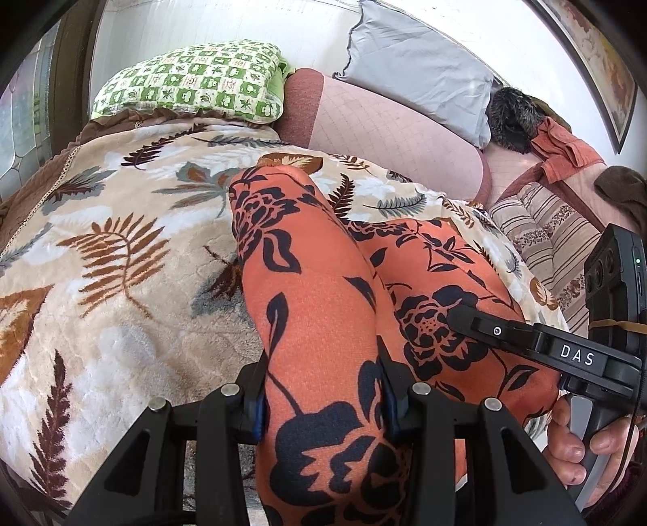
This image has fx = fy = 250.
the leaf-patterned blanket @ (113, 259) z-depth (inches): 7.3
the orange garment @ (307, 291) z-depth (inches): 3.6
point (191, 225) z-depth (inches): 10.2
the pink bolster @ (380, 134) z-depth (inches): 23.4
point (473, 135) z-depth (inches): 27.5
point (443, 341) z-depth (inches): 5.7
